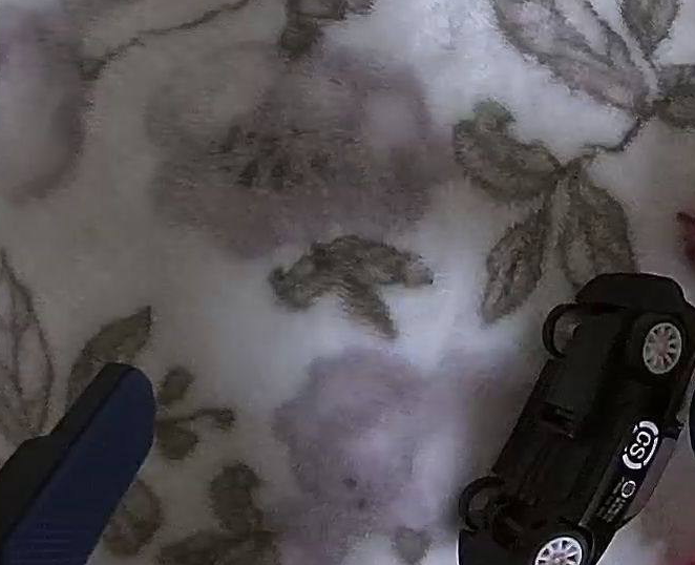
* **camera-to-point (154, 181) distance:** 0.155 m
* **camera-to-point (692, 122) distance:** 0.144 m
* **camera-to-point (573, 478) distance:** 0.112 m
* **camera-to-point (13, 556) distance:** 0.069 m
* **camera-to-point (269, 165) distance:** 0.152 m
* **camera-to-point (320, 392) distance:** 0.145 m
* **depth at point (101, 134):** 0.158 m
